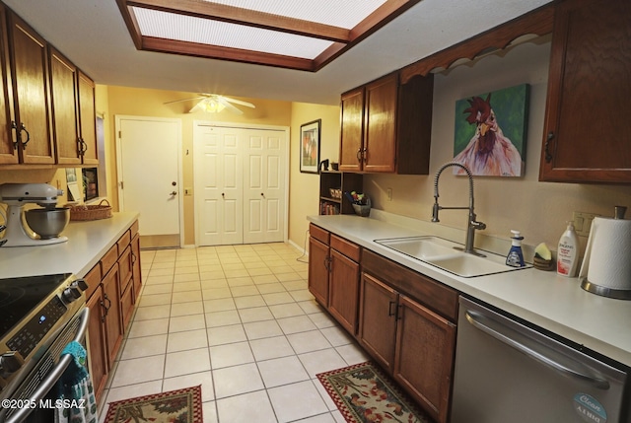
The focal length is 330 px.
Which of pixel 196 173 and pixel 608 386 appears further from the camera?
pixel 196 173

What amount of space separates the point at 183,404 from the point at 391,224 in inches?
80.1

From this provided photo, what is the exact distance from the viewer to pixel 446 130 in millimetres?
2420

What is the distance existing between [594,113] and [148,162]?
5277 millimetres

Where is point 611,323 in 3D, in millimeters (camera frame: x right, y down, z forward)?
(960, 364, 1080)

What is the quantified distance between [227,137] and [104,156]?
1759 mm

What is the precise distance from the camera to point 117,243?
2.38 m

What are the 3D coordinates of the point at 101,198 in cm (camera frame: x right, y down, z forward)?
(-288, -17, 447)

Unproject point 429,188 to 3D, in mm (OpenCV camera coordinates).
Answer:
(886, -177, 2596)

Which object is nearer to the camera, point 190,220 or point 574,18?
point 574,18

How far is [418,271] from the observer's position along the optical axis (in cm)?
177

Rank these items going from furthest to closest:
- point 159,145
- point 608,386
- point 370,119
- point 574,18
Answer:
point 159,145, point 370,119, point 574,18, point 608,386

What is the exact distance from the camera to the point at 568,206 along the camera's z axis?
65.0 inches

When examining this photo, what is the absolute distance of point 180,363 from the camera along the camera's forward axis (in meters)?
2.29

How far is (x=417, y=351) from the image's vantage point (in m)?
1.80

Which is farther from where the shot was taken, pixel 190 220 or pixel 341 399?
pixel 190 220

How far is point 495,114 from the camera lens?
6.53 ft

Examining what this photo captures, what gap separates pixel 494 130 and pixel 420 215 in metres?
0.89

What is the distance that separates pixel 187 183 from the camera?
535 cm

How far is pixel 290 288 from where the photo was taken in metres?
3.76

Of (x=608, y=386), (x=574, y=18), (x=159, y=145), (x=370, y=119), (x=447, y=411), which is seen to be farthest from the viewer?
(x=159, y=145)

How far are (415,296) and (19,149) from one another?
2166 mm

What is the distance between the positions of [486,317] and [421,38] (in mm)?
1486
